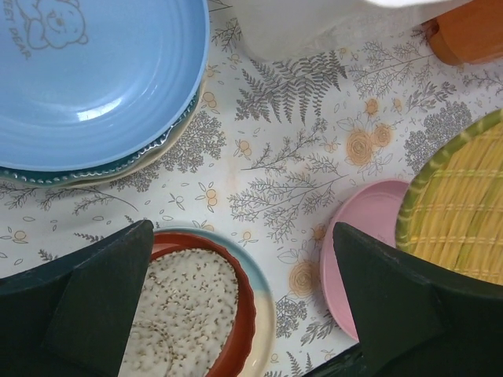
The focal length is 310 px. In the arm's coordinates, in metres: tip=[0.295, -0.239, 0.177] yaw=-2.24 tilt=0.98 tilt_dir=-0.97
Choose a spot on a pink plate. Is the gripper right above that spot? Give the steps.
Pink plate: at (371, 210)
Where the gripper would land: (176, 216)
Offset right in the image ≈ 0.240 m
Offset up in the image ≈ 0.005 m
Image right, in the arm's axes = (cos(yaw), sin(yaw)) = (cos(-2.24), sin(-2.24)) = (-0.620, -0.784)
Image up, in the arm's axes = (-sin(yaw), cos(yaw)) = (0.784, -0.620)
Move = offset right × image right + offset up × image up = 0.240 × (-0.620, -0.784) + 0.005 × (0.784, -0.620) = (-0.145, -0.191) m
New position = tip + move = (0.295, -0.239) + (-0.145, -0.191) = (0.150, -0.430) m
Length of the move = √((-0.145)² + (-0.191)²) = 0.240 m
Lined up (within 0.02 m)? 0.240 ≥ 0.02, so no
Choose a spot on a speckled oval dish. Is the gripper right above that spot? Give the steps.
Speckled oval dish: at (247, 351)
Where the gripper would land: (176, 216)
Offset right in the image ≈ 0.063 m
Offset up in the image ≈ -0.128 m
Image right, in the arm's axes = (cos(yaw), sin(yaw)) = (cos(-2.24), sin(-2.24)) = (-0.620, -0.784)
Image up, in the arm's axes = (-sin(yaw), cos(yaw)) = (0.784, -0.620)
Move = offset right × image right + offset up × image up = 0.063 × (-0.620, -0.784) + (-0.128) × (0.784, -0.620) = (-0.139, 0.030) m
New position = tip + move = (0.295, -0.239) + (-0.139, 0.030) = (0.156, -0.209) m
Length of the move = √((-0.139)² + 0.030²) = 0.142 m
Lined up (within 0.02 m)? 0.142 ≥ 0.02, so no
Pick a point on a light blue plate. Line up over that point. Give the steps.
Light blue plate: at (100, 75)
Where the gripper would land: (176, 216)
Offset right in the image ≈ -0.067 m
Offset up in the image ≈ 0.100 m
Image right, in the arm's axes = (cos(yaw), sin(yaw)) = (cos(-2.24), sin(-2.24)) = (-0.620, -0.784)
Image up, in the arm's axes = (-sin(yaw), cos(yaw)) = (0.784, -0.620)
Move = offset right × image right + offset up × image up = -0.067 × (-0.620, -0.784) + 0.100 × (0.784, -0.620) = (0.120, -0.009) m
New position = tip + move = (0.295, -0.239) + (0.120, -0.009) = (0.415, -0.248) m
Length of the move = √(0.120² + (-0.009)²) = 0.120 m
Lined up before moving (within 0.02 m)? 0.120 ≥ 0.02, so no
